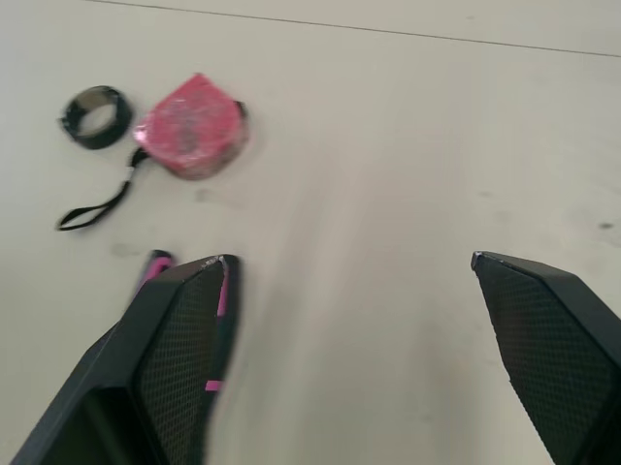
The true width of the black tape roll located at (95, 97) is 4.2 cm.
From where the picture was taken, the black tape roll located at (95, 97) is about 25.9 cm away.
